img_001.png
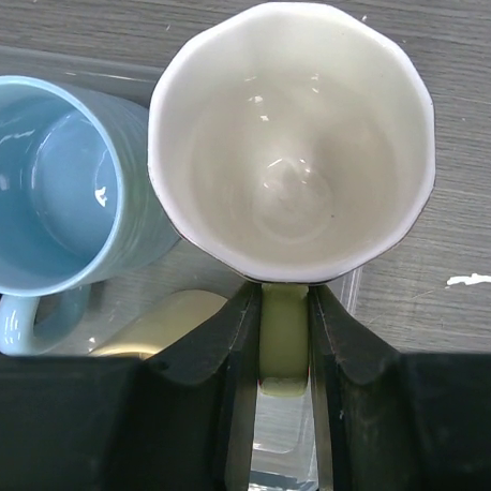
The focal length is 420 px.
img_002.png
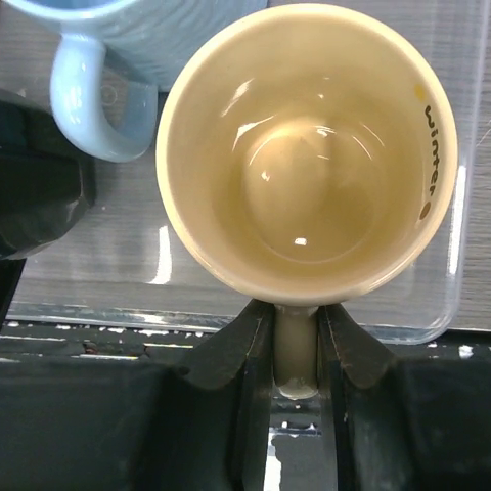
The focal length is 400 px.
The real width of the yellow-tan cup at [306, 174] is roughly 7.4cm.
